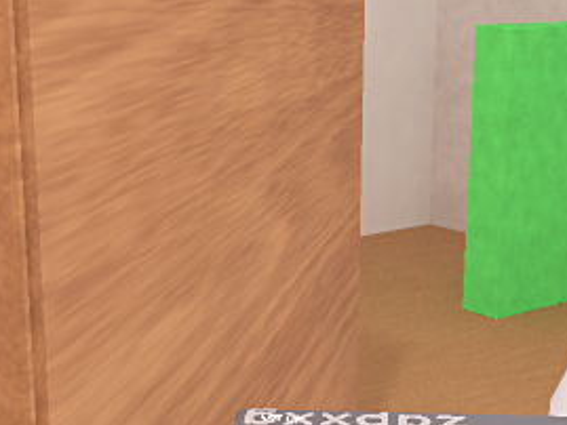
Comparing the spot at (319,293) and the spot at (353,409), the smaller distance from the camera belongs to the spot at (319,293).
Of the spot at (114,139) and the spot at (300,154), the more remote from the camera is the spot at (300,154).
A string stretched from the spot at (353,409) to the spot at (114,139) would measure 45.2 cm.
